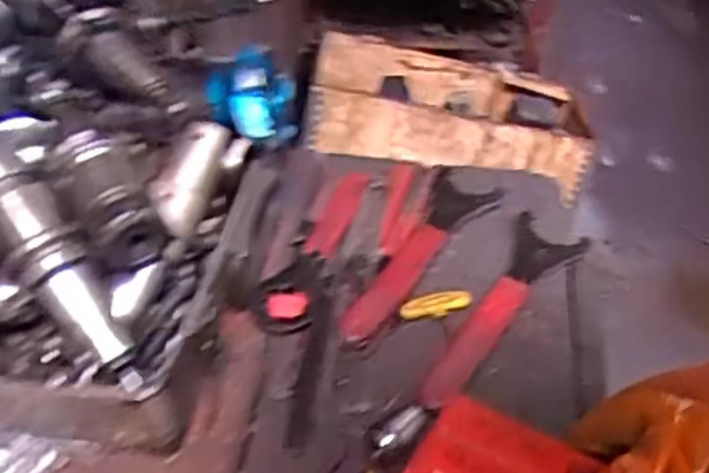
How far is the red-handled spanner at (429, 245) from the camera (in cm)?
73.8
